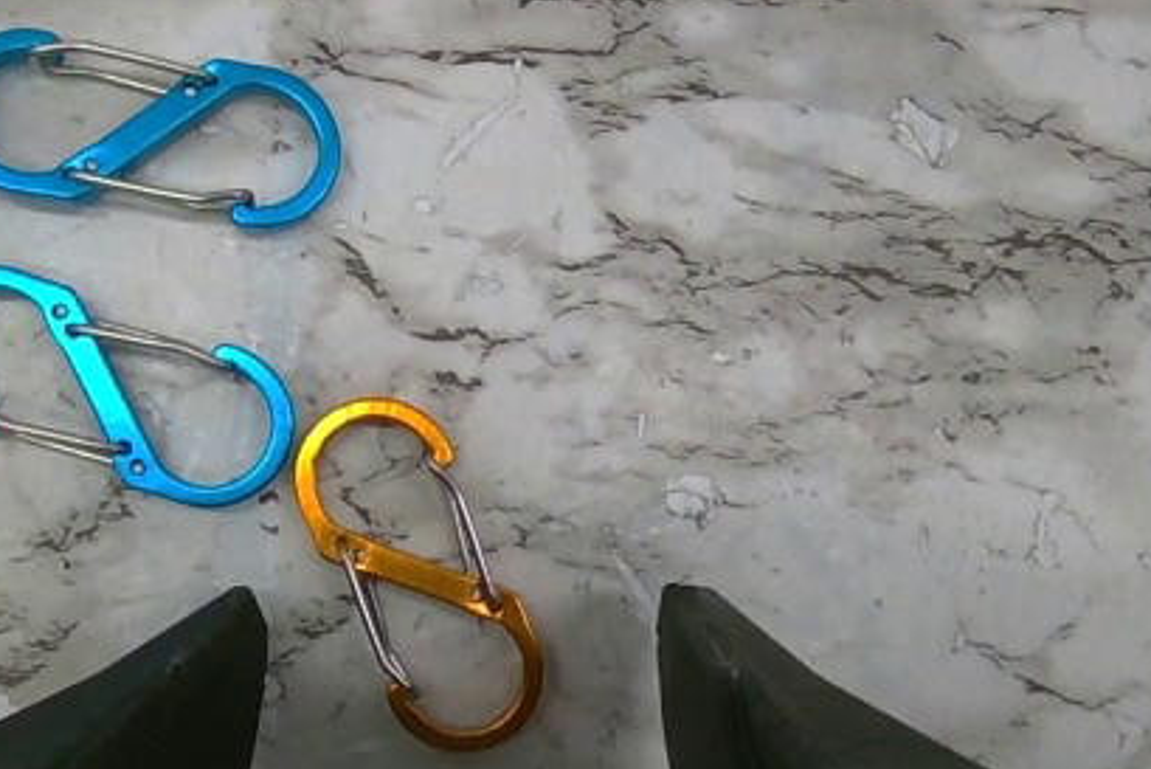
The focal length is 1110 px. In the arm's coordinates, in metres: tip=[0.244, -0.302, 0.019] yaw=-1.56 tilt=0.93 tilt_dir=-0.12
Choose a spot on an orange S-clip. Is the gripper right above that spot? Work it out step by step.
Orange S-clip: at (462, 587)
Going straight down, the gripper lands at: (457, 609)
Gap right in the image ≈ 0.001 m
Gap up in the image ≈ 0.003 m
Image right, in the arm's axes = (cos(yaw), sin(yaw)) = (cos(-1.56), sin(-1.56)) = (0.011, -1.000)
Image up, in the arm's axes = (-sin(yaw), cos(yaw)) = (1.000, 0.011)
Move = gap right * image right + gap up * image up = 0.001 * (0.011, -1.000) + 0.003 * (1.000, 0.011) = (0.003, -0.001) m
Goal = tip + move = (0.244, -0.302) + (0.003, -0.001) = (0.247, -0.303) m
Length of the move = sqrt(0.003^2 + (-0.001)^2) = 0.003 m
Lined up (within 0.02 m)? 0.003 < 0.02, so yes
